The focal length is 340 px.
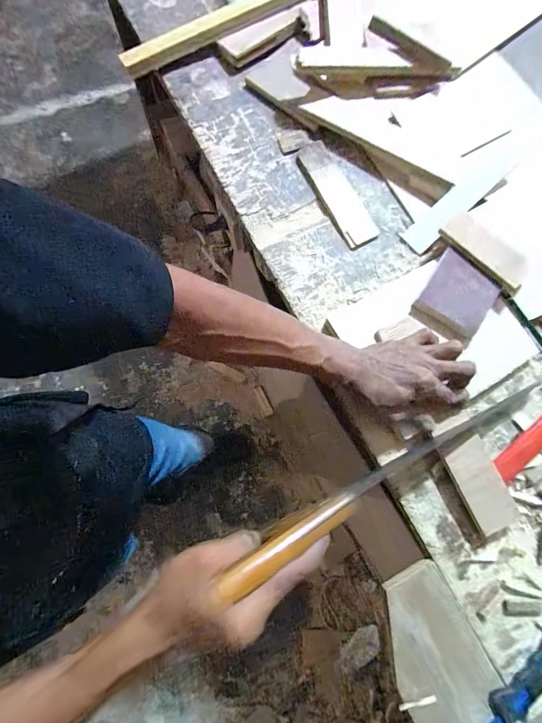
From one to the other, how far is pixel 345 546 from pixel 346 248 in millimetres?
1018

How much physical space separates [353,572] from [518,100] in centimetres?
124.0

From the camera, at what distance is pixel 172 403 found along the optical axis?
127.3 centimetres

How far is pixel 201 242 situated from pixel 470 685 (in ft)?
2.524

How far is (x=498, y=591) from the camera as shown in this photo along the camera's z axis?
37.6 centimetres

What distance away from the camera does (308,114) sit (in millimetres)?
507

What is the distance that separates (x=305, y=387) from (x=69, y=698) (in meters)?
1.056

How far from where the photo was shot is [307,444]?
3.999 ft

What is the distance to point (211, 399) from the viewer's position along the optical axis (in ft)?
4.181

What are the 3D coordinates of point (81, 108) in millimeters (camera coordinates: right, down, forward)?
(-909, -1209, 1639)

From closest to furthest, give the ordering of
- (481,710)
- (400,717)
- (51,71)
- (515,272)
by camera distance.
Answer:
(481,710)
(515,272)
(400,717)
(51,71)

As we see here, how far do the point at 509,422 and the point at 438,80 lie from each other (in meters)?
0.507

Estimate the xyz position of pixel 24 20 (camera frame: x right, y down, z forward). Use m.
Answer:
(-1.343, -1.855, 1.864)

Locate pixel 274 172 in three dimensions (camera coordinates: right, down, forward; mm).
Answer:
(5, -276, 500)

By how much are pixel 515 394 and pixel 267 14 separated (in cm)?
69.2

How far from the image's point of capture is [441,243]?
47.1 centimetres

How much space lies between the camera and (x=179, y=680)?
1066 millimetres

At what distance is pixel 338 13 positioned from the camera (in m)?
0.517

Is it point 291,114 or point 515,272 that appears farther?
point 291,114

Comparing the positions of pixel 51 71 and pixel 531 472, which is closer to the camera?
pixel 531 472

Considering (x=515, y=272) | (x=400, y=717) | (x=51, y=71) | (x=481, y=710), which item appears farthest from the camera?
(x=51, y=71)

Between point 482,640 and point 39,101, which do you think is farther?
point 39,101

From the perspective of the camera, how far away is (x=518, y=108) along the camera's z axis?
0.534m
